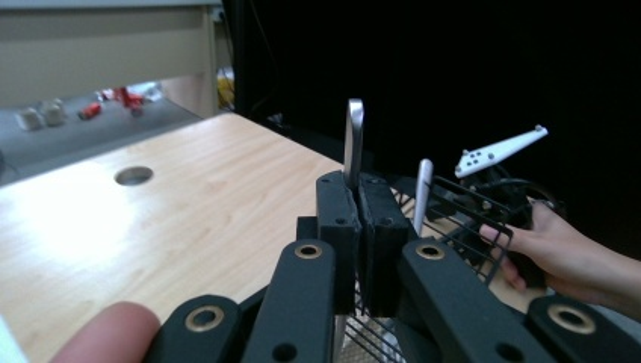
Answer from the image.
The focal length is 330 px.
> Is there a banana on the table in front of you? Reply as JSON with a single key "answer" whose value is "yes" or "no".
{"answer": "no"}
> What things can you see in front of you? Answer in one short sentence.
I can see a wooden table, a black wire rack, shiny metal handles, a white bracket with holes and a person's hand.
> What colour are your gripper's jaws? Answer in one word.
Black
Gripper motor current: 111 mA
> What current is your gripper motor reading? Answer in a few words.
111 mA
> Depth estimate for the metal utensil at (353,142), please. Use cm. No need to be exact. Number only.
10
